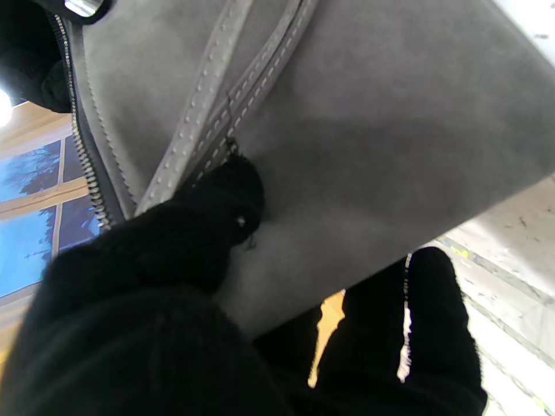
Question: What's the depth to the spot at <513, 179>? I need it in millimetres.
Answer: The camera is 119 mm from the spot at <513, 179>.

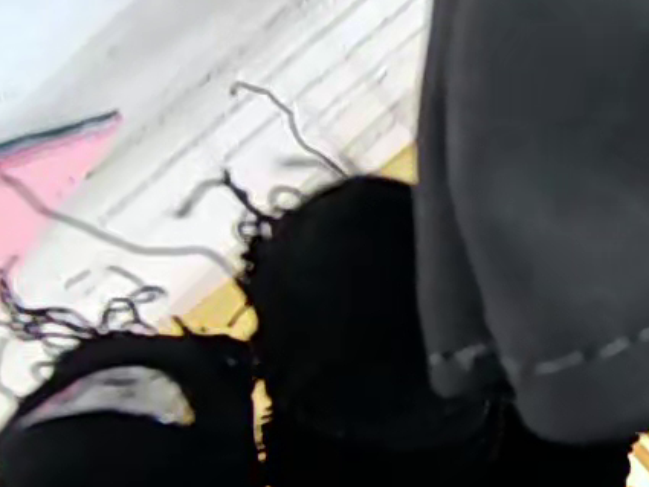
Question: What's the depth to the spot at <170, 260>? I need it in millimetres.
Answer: The camera is 443 mm from the spot at <170, 260>.

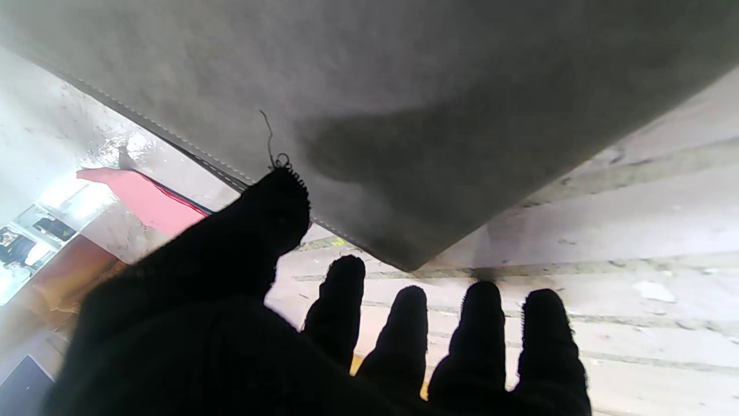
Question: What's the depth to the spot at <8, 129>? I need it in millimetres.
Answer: The camera is 301 mm from the spot at <8, 129>.

